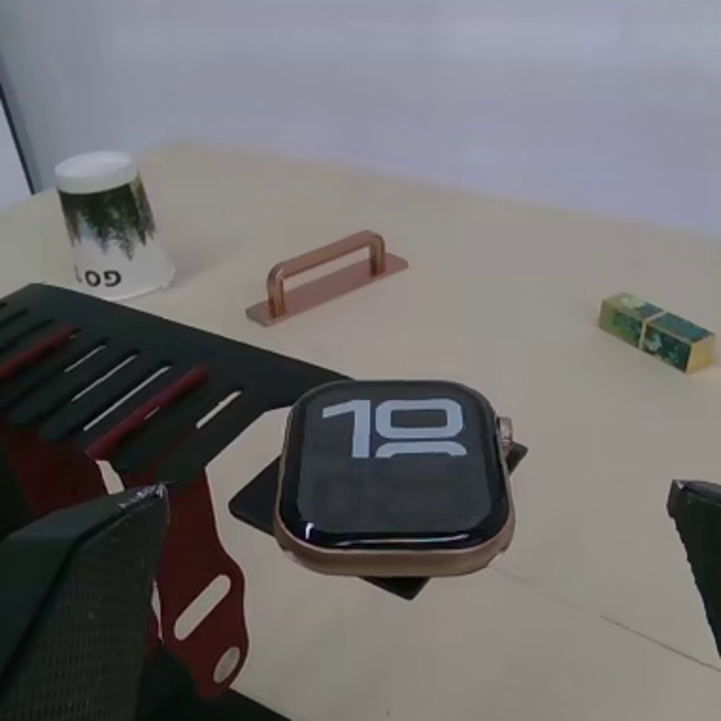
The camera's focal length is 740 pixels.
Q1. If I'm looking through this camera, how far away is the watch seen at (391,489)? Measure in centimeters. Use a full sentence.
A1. Seen from the camera, the watch seen at (391,489) lies at a depth of 9.8 centimeters.

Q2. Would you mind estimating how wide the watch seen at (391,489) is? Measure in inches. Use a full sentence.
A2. For the watch seen at (391,489), the width is 1.2 inches.

